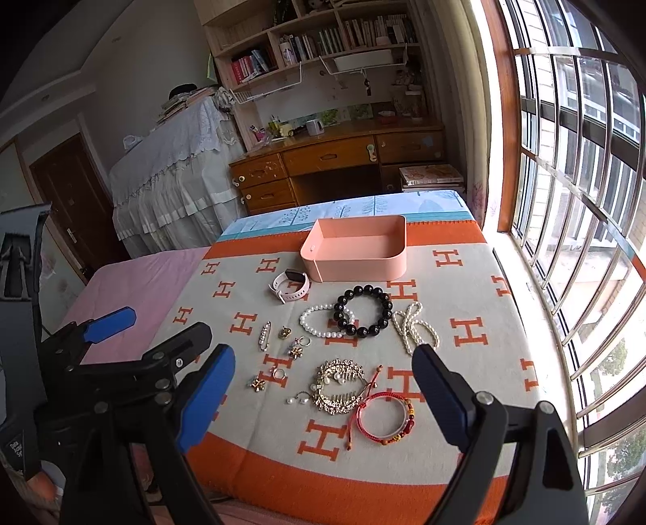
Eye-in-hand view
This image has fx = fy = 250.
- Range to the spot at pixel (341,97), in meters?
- The depth is 1.329 m.
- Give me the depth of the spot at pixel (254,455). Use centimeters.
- 23.2 cm from the camera.
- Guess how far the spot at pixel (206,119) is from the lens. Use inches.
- 46.6 in from the camera.
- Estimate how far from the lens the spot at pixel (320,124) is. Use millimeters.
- Depth: 1158 mm.
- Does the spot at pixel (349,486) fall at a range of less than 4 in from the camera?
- No.
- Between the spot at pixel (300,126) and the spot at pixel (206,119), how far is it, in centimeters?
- It comes to 63.9 cm.
